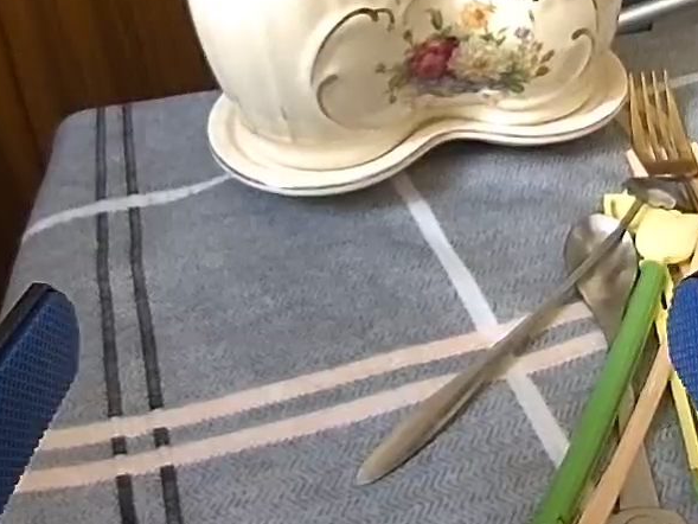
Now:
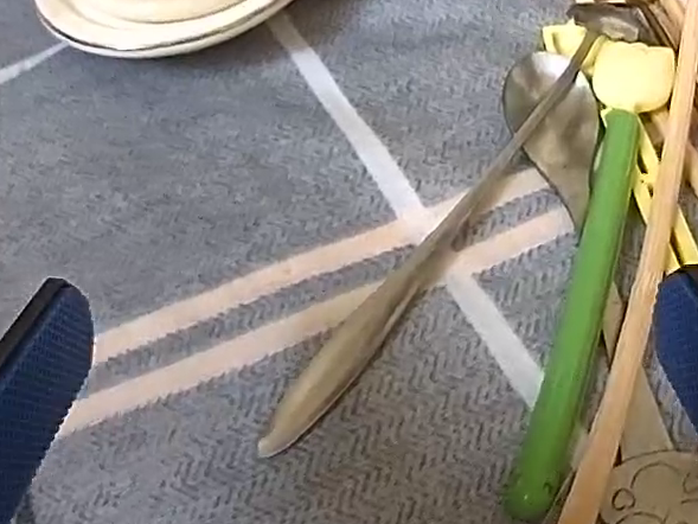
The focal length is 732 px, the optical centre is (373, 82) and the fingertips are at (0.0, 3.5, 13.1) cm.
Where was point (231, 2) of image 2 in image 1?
[365, 160]
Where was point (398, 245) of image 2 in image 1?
[474, 349]
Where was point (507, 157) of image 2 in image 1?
[562, 291]
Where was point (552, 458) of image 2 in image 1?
[567, 502]
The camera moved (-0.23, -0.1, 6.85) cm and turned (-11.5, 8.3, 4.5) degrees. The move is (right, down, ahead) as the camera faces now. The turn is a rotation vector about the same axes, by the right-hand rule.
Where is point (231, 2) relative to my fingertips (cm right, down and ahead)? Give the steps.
Same point in image 1: (365, 160)
Lens distortion: too large to triangulate
Estimated depth: about 21.2 cm
Right of the camera = (x - centre x) * depth / focal length = (231 - 373) * 21.2 / 732 = -4.1 cm
Down from the camera = (y - centre y) * depth / focal length = (2 - 82) * 21.2 / 732 = -2.3 cm
From the fingertips = (right, down, depth) - fingertips = (-4.1, -2.3, 21.2) - (0.0, 3.5, 13.1) = (-4.1, -5.8, 8.1) cm
Would the fingertips close on that exact spot? no
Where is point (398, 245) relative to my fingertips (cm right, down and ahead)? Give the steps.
Same point in image 1: (474, 349)
Lens distortion: too large to triangulate
Estimated depth: about 17.6 cm
Right of the camera = (x - centre x) * depth / focal length = (398 - 373) * 17.6 / 732 = 0.6 cm
Down from the camera = (y - centre y) * depth / focal length = (245 - 82) * 17.6 / 732 = 3.9 cm
From the fingertips = (right, down, depth) - fingertips = (0.6, 3.9, 17.6) - (0.0, 3.5, 13.1) = (0.6, 0.4, 4.5) cm
Would the fingertips close on that exact spot? no
